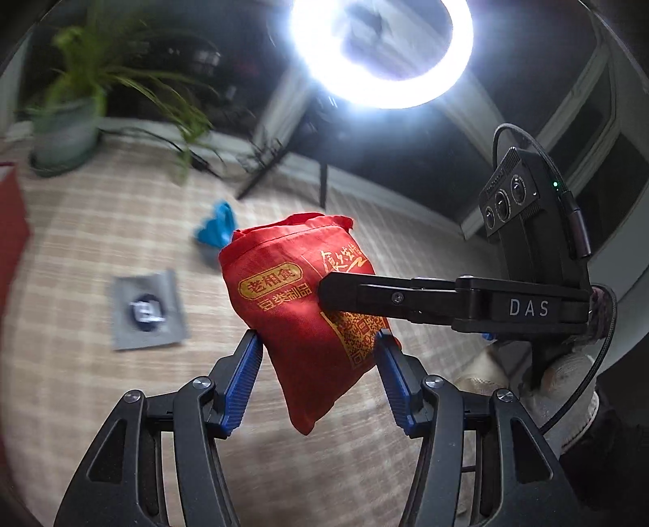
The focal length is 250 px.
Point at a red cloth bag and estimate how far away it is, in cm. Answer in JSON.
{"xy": [273, 266], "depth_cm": 12.6}
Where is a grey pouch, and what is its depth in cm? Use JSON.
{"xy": [147, 308], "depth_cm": 19.0}
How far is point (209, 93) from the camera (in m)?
0.330
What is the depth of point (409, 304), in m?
0.099
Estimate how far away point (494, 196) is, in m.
0.138
